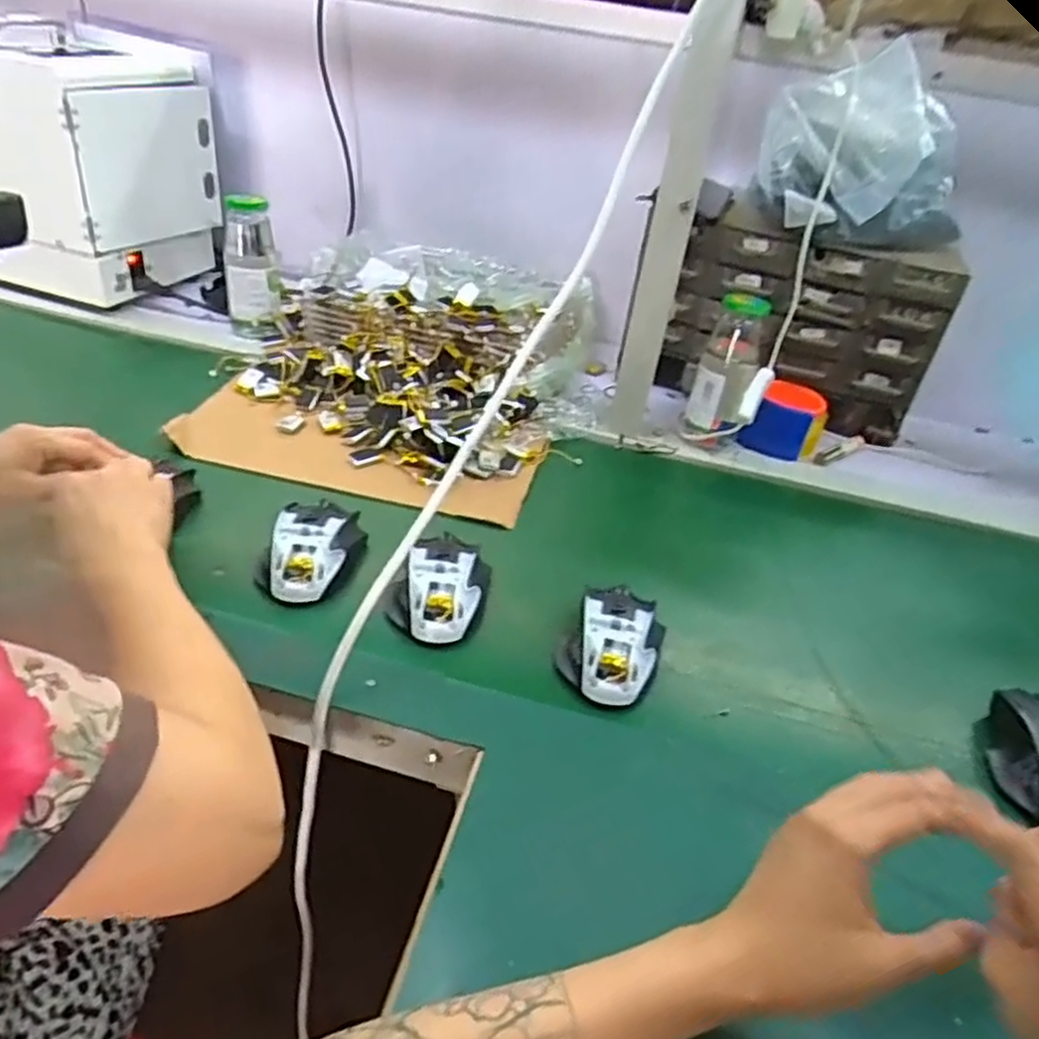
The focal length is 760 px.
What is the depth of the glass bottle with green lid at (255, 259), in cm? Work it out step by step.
Endpoints: (246, 194), (262, 341)
True size ≈ 18.5 cm
Size in pixels = √((262 − 246)² + (341 − 194)²) = 148 px
Depth = focal length × true size / size in pixels = 760 × 18.5 / 148 = 95.0 cm
